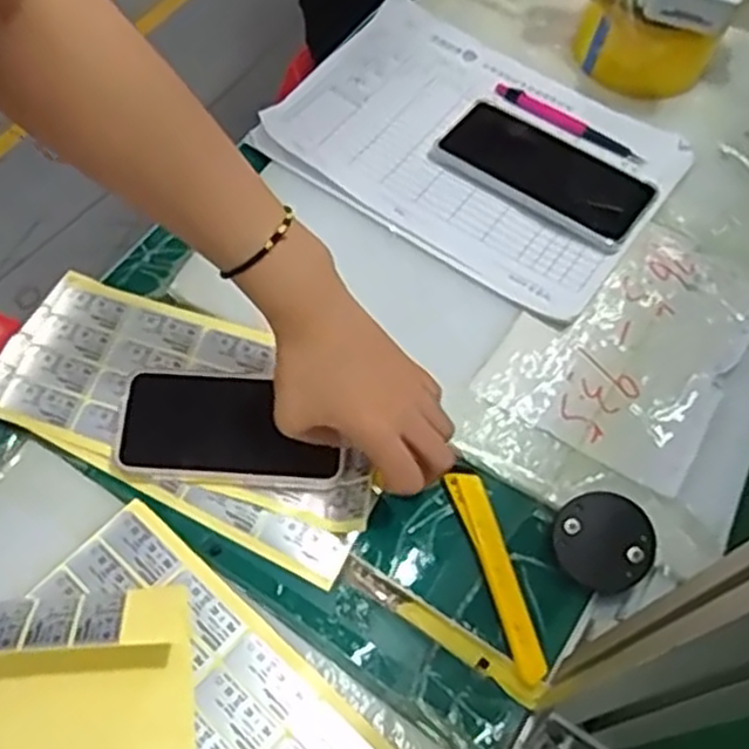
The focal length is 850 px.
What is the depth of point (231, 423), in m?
0.56
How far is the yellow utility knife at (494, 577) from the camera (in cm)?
52.1
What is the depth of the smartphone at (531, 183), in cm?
65.7
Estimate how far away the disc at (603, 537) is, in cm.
51.9
